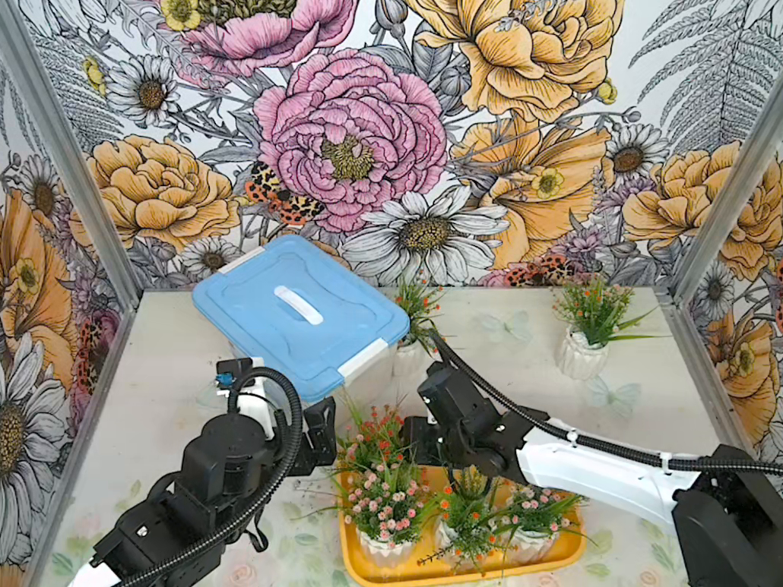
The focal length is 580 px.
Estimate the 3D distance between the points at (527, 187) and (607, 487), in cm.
69.9
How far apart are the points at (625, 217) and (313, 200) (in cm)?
61.5
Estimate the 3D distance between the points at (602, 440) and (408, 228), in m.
0.702
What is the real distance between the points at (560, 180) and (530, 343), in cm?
31.7
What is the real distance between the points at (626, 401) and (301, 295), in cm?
62.0
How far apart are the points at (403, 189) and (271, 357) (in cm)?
43.0
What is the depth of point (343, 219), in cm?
115.7
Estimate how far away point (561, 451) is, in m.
0.592
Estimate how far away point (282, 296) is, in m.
0.987
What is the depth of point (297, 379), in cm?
86.8
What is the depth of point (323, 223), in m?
1.158
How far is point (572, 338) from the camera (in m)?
1.067
